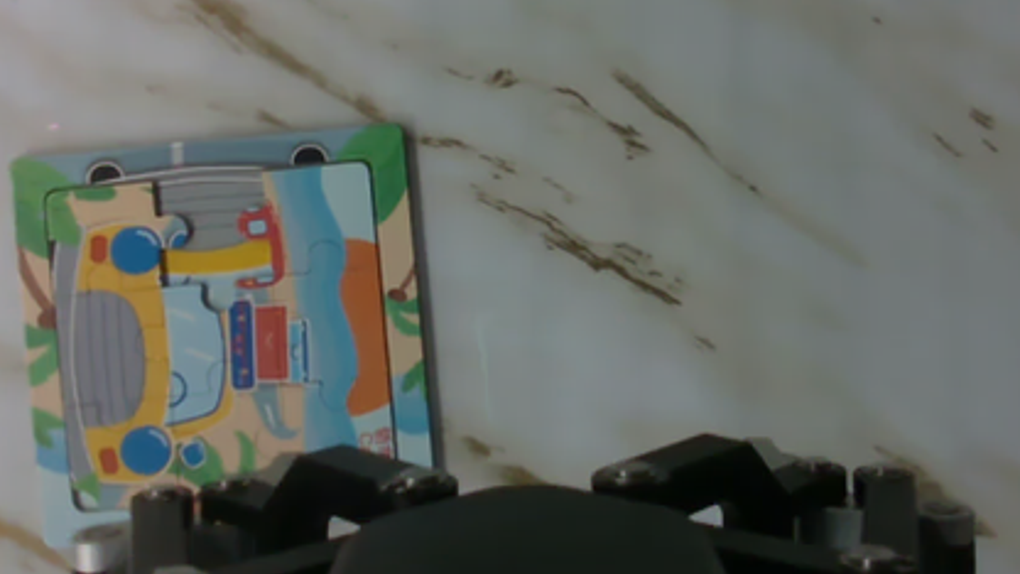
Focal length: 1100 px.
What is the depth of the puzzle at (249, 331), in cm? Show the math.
Actual span: about 14.6 cm
Edges: (31, 353), (419, 315)
Span in pixels = sqrt((419 - 31)^2 + (353 - 315)^2) = 390 px
Depth = focal length * actual span / span in pixels = 1100 * 14.6 / 390 = 41.2 cm
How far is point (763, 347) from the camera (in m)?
0.426
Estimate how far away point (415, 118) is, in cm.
42.4
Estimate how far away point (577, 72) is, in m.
0.425
